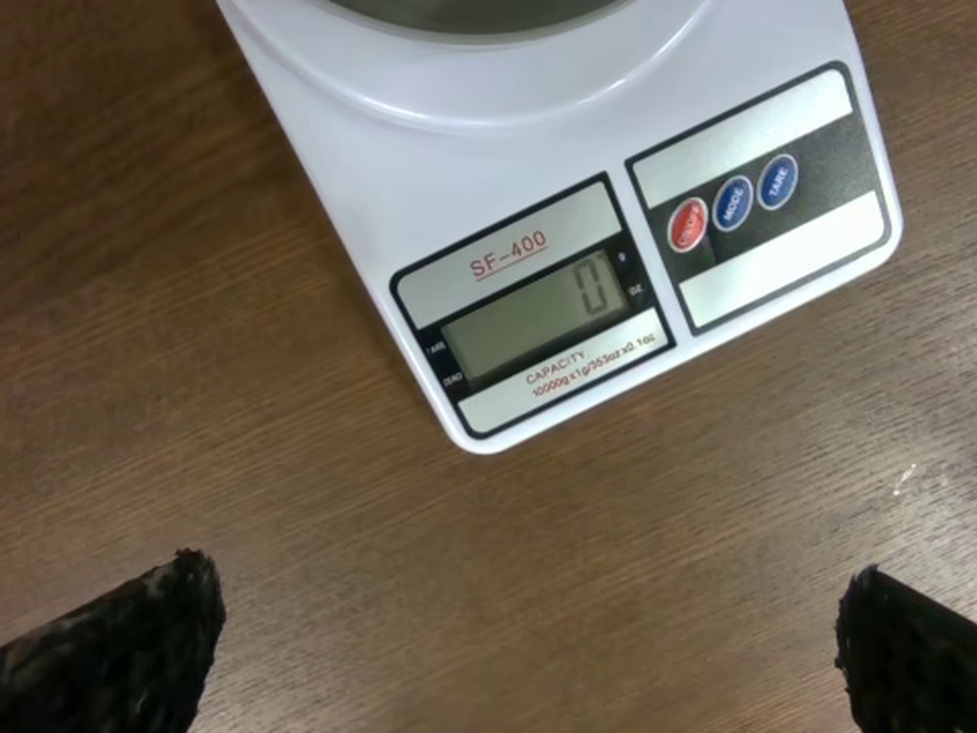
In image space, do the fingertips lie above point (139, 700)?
yes
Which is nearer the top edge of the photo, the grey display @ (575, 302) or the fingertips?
the grey display @ (575, 302)
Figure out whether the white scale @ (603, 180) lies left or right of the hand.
right
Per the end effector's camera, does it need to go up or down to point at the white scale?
up
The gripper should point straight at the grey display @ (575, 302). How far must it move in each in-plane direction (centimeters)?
1.0 right, 0.5 up
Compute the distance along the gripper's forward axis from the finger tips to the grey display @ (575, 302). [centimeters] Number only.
10.9
